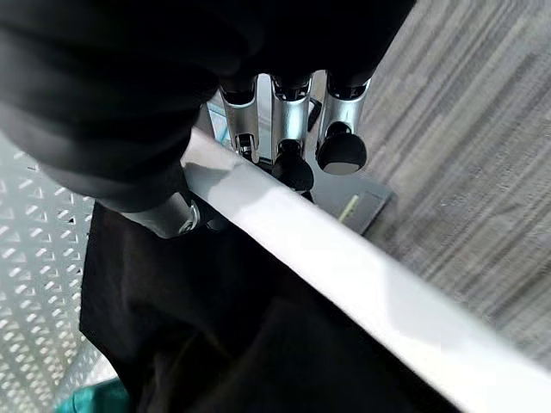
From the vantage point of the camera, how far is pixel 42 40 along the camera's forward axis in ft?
0.125

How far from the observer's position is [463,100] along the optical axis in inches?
25.61

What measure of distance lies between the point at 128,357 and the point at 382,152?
0.845m

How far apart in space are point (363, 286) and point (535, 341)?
2.078 feet

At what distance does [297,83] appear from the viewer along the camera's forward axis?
0.338ft

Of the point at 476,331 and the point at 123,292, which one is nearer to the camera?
the point at 476,331

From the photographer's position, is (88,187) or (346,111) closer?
(88,187)

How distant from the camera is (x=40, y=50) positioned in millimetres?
39

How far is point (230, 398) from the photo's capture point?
95 millimetres

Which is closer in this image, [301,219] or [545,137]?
[301,219]

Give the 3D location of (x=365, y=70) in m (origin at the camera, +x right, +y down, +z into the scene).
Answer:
(0.034, -0.049, 0.090)

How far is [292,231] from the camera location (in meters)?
0.099

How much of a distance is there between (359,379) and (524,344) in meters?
0.623

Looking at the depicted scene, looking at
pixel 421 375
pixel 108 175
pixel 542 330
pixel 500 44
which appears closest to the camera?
pixel 108 175

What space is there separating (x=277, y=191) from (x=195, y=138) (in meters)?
0.041

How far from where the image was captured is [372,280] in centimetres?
8.9

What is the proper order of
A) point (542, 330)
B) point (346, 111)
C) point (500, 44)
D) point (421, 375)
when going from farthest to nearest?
1. point (500, 44)
2. point (542, 330)
3. point (346, 111)
4. point (421, 375)

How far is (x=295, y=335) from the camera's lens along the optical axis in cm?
10.7

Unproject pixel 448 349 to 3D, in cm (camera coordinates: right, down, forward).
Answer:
(5.5, 3.9, 8.0)

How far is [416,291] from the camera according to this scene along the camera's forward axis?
86mm

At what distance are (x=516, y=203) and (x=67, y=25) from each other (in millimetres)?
730

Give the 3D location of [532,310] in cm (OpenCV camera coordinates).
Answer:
(49.6, 16.9, 49.1)
